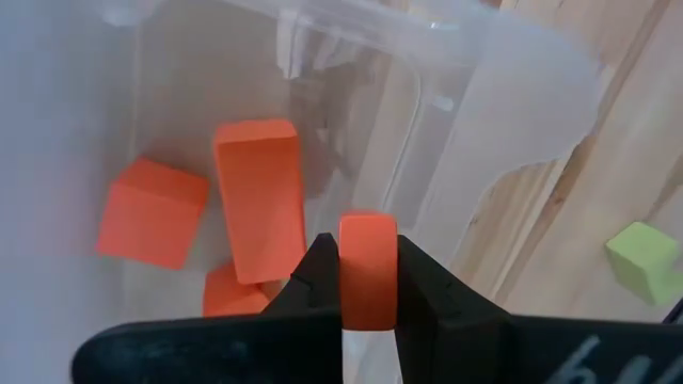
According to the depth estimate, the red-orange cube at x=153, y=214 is 5in from the camera.
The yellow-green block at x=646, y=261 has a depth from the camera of 9in.
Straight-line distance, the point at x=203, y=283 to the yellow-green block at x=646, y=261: 11in.
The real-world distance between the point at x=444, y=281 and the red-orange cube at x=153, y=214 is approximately 4in.
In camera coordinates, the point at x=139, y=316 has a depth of 7in.
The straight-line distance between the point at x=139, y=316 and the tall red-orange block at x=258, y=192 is 4in.
